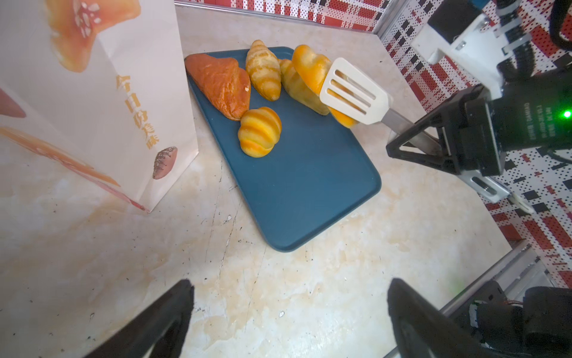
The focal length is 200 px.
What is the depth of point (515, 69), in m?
0.175
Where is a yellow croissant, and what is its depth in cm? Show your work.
Position in the image: (263, 66)
Edges: (250, 77), (279, 64)
Span in the image = √((279 − 250)² + (77 − 64)²) = 32 px
Actual span ≈ 6.2 cm
Depth = focal length × actual span ÷ span in the image = 200 × 6.2 ÷ 32 = 38.8 cm
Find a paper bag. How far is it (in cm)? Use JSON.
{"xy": [96, 100], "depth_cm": 12.8}
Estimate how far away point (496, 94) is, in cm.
17.2
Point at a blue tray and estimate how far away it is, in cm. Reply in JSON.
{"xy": [302, 185], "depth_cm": 35.4}
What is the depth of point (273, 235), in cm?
30.5
